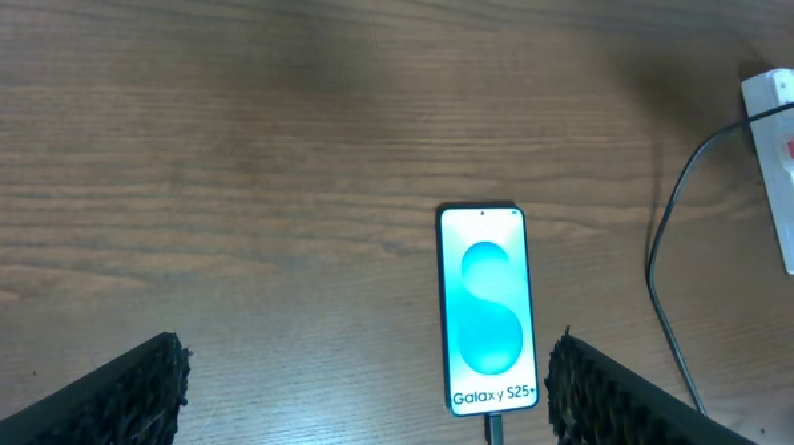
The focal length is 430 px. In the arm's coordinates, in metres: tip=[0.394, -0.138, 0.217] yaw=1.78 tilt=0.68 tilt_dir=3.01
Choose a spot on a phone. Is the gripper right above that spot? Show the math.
Phone: pixel (482, 243)
Where the gripper would land: (287, 307)
Gap right in the image ≈ 0.147 m
Gap up in the image ≈ 0.050 m
Image right, in the arm's axes = (cos(yaw), sin(yaw)) = (cos(1.78), sin(1.78)) = (-0.208, 0.978)
Image up, in the arm's axes = (-sin(yaw), cos(yaw)) = (-0.978, -0.208)
Move = gap right * image right + gap up * image up = 0.147 * (-0.208, 0.978) + 0.050 * (-0.978, -0.208) = (-0.079, 0.133) m
New position = tip + move = (0.394, -0.138) + (-0.079, 0.133) = (0.315, -0.005) m
Distance to move = sqrt((-0.079)^2 + 0.133^2) = 0.155 m
Lined up (within 0.02 m)? 0.155 >= 0.02, so no
